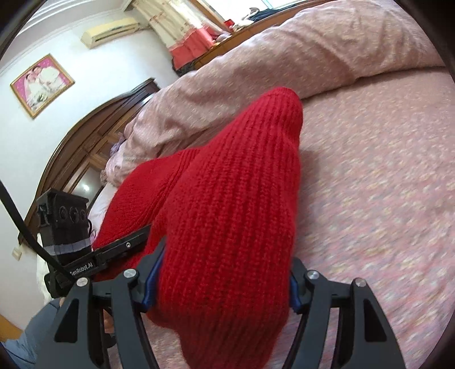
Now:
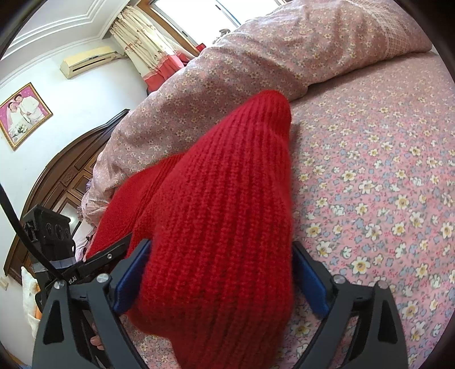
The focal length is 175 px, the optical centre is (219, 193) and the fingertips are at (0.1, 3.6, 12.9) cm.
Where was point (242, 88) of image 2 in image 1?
[309, 69]
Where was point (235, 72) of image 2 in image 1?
[304, 55]
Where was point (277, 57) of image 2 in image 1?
[337, 51]
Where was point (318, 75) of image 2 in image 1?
[366, 71]
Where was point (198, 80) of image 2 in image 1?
[272, 55]
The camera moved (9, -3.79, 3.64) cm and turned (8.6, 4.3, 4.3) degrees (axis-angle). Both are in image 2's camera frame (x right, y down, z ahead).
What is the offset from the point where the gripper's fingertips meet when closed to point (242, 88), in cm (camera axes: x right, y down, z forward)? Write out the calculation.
Match in image 1: (309, 69)
Lens distortion: too large to triangulate
Depth by eye ≈ 22.4 cm
Right of the camera ≈ 3.4 cm
Down from the camera ≈ -15.6 cm
From the fingertips = (right, down, depth) - fingertips = (3.4, -15.6, 22.4) - (0.1, 3.6, 12.9) = (3.3, -19.2, 9.5) cm
Would closing now pinch that exact spot? no
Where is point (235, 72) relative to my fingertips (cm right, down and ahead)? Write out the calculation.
Match in image 1: (304, 55)
Lens distortion: too large to triangulate
Depth by eye ≈ 21.2 cm
Right of the camera ≈ 2.3 cm
Down from the camera ≈ -18.0 cm
From the fingertips = (right, down, depth) - fingertips = (2.3, -18.0, 21.2) - (0.1, 3.6, 12.9) = (2.2, -21.6, 8.3) cm
Would closing now pinch that exact spot? no
